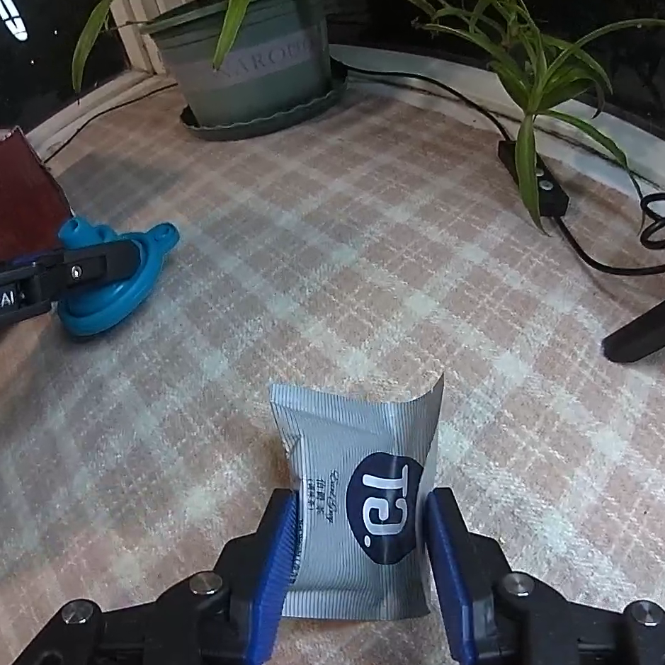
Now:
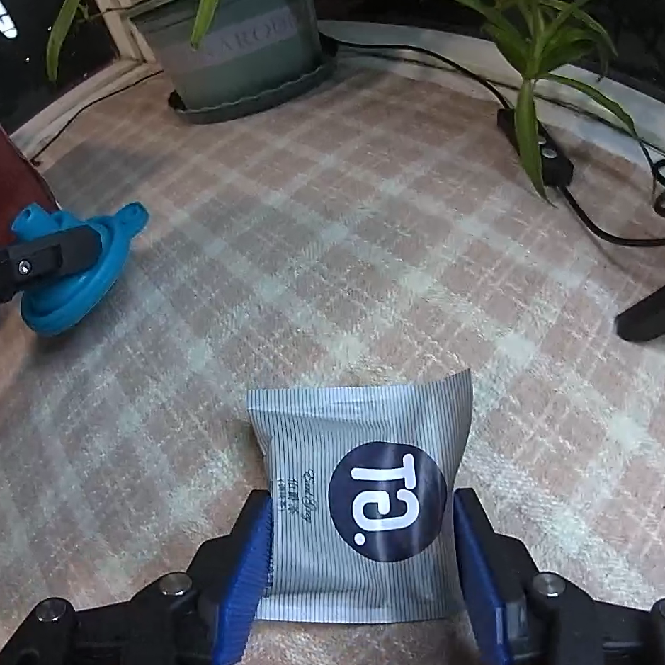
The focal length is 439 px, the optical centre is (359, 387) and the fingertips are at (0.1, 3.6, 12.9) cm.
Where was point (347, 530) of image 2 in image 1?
[358, 532]
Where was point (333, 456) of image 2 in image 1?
[352, 461]
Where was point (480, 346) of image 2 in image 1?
[478, 365]
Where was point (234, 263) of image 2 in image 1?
[248, 279]
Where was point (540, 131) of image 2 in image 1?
[538, 163]
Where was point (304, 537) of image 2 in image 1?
[326, 537]
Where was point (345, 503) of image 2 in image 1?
[357, 507]
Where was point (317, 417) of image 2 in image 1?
[340, 422]
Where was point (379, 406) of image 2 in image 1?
[389, 417]
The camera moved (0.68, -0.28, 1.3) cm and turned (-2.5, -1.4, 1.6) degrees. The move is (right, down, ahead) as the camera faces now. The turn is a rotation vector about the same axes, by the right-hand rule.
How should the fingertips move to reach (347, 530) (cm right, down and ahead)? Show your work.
Match in image 1: (358, 532)
Lens distortion: small
With the camera's turn undone = (358, 532) rotated by (2.5, 1.4, -1.6) degrees = (372, 511)
Shift in x = 372 - 347 = 25 px
Pixels from centre = 372 - 359 = 13 px
Depth = (focal length · move right - pixels from centre · move ahead) / shift = (439 · 0.68 - 13 · 1.3) / 25 = (298.52 - 16.9) / 25 = 281.62 / 25 = 11.3 cm
Right of the camera = (x - centre x) · depth / focal length = (347 - 359) · 11.3 / 439 = -0.3 cm
Down from the camera = (y - centre y) · depth / focal length = (530 - 387) · 11.3 / 439 = 3.7 cm
Offset = (right, down, depth) - fingertips = (-0.3, 3.7, 11.3) - (0.1, 3.6, 12.9) = (-0.4, 0.1, -1.6) cm
Between the fingers? yes
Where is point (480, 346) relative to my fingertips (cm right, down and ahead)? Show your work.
Match in image 1: (478, 365)
Lens distortion: small
With the camera's turn undone = (478, 365) rotated by (2.5, 1.4, -1.6) degrees = (489, 342)
Shift in x = 489 - 480 = 9 px, too small to triangulate
Estimated depth ≈ 15.0 cm
Right of the camera ≈ 4.3 cm
Down from the camera ≈ -1.4 cm
Offset = (right, down, depth) - fingertips = (4.3, -1.4, 15.0) - (0.1, 3.6, 12.9) = (4.2, -5.0, 2.1) cm
Between the fingers? no
